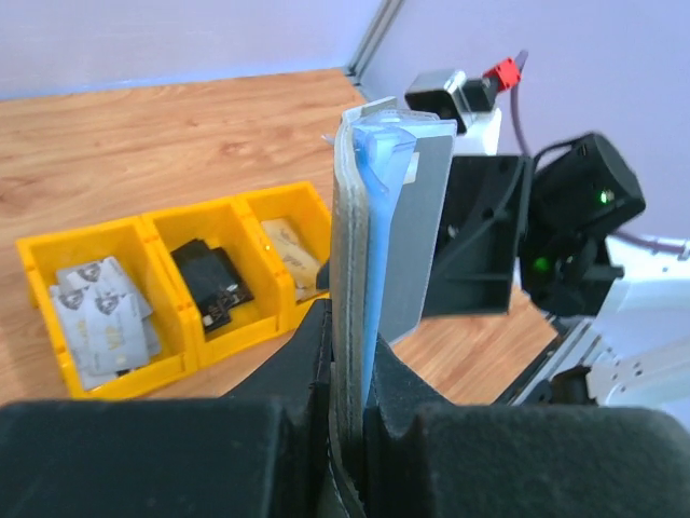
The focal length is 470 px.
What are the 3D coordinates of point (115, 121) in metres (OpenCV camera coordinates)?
(-0.331, -0.198, 0.675)

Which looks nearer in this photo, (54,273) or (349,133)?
(349,133)

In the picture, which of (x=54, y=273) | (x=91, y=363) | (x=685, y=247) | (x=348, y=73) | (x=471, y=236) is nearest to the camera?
(x=471, y=236)

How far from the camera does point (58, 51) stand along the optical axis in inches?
24.15

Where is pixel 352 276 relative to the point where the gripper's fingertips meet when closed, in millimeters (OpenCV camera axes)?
(0, -17, -71)

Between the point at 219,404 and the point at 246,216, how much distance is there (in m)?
0.565

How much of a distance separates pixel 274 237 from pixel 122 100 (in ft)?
1.030

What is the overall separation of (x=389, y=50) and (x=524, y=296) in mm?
588

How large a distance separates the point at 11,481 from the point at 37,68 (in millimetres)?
746

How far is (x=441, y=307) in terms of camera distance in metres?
0.274

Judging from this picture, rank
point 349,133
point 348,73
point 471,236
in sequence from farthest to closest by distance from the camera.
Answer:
point 348,73 → point 471,236 → point 349,133

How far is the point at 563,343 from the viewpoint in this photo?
2.770ft

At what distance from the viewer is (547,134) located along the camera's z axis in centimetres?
83.4

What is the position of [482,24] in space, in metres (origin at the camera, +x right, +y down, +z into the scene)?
(0.252, -0.429, 0.848)

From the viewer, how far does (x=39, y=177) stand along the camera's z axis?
577 mm

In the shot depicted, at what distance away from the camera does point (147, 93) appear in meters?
0.732

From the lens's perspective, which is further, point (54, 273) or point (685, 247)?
point (54, 273)

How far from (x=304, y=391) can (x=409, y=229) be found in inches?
4.08

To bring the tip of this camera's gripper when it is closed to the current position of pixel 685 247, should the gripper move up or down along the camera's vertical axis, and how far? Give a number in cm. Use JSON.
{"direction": "up", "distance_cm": 3.0}

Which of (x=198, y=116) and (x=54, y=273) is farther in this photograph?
(x=198, y=116)

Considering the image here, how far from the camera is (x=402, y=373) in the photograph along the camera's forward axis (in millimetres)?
94

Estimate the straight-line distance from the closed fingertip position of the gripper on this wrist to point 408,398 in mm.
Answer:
69

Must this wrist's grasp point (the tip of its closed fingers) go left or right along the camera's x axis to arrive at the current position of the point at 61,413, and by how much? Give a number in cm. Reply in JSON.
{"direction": "left", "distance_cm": 2.2}

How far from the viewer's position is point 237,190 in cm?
70.4

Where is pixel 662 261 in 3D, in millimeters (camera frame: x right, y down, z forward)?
(269, 2, 387)

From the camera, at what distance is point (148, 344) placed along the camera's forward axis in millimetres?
514

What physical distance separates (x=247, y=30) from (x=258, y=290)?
470 mm
